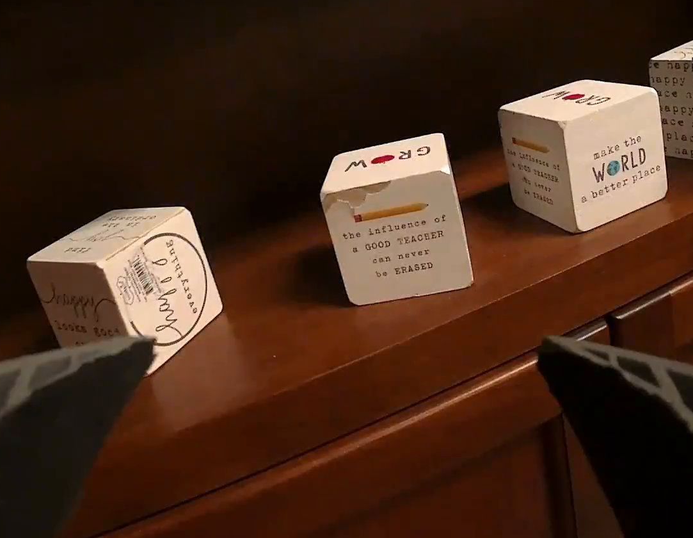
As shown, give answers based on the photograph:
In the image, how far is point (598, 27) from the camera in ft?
2.094

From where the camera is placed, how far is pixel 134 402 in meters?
0.344

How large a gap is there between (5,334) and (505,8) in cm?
54.7

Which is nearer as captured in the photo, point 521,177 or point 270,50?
point 521,177

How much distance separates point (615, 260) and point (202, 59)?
37.7cm

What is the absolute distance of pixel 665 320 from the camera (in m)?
0.379

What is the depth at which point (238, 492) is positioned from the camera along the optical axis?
0.326 metres

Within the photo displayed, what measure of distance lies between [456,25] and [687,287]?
13.56 inches

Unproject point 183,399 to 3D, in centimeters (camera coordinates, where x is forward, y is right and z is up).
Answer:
(33.5, -8.6, -7.1)

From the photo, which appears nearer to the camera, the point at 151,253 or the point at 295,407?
the point at 295,407

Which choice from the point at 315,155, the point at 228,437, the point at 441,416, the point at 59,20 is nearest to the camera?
the point at 228,437

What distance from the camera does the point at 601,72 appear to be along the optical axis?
658mm

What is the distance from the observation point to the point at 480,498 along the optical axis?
1.266 ft

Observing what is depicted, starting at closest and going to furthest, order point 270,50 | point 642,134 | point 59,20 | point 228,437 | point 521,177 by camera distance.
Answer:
point 228,437 → point 642,134 → point 521,177 → point 59,20 → point 270,50

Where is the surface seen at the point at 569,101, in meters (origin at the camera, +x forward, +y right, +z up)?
(0.395, 0.147, 0.107)

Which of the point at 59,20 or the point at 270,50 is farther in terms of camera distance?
the point at 270,50

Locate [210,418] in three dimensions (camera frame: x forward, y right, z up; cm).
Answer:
(31.3, -6.6, -7.5)

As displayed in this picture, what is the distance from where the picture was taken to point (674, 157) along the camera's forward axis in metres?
0.453

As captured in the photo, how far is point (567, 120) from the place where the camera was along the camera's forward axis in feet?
1.177

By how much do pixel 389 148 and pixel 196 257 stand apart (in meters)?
0.143

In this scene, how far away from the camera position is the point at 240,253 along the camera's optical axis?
50.8cm

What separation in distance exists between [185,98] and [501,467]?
389 mm

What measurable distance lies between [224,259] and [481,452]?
25.3cm
